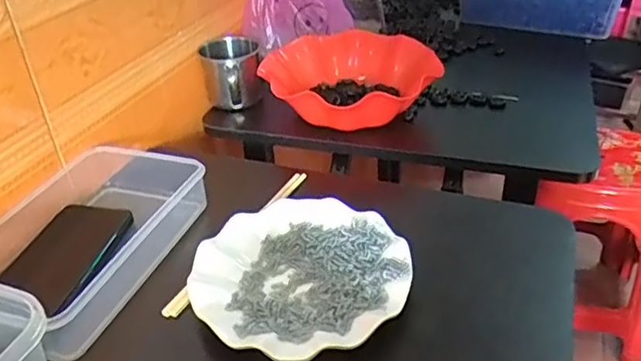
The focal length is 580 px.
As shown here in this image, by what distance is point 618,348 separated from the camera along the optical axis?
4.258 feet

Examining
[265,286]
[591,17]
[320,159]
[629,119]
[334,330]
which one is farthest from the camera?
[629,119]

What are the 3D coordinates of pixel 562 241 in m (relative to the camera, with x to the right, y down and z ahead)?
(0.231, 0.058, 0.554)

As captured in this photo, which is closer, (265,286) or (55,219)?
(265,286)

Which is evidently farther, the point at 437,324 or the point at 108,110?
the point at 108,110

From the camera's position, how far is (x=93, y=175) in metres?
0.634

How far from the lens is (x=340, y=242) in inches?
20.81

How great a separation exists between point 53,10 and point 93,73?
85 millimetres

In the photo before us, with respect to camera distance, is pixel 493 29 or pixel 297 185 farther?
pixel 493 29

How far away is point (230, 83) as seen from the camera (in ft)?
2.486

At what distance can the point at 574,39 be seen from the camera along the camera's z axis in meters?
0.997

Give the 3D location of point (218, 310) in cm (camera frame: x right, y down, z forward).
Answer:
(-8.2, 10.4, 46.8)

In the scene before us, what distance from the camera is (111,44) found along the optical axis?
656 mm

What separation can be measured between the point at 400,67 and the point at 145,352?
53.4 centimetres

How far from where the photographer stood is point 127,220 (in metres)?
0.590

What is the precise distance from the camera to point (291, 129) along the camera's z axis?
754 mm

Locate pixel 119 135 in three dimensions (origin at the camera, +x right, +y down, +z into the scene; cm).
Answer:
(-23.8, -5.3, 68.9)

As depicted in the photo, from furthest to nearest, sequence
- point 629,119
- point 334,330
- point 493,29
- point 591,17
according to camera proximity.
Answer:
point 629,119 → point 493,29 → point 591,17 → point 334,330

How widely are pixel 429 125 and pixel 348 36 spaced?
7.12 inches

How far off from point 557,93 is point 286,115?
0.508 m

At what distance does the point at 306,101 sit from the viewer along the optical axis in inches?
26.82

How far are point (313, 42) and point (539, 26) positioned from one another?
425 millimetres

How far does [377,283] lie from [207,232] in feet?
0.807
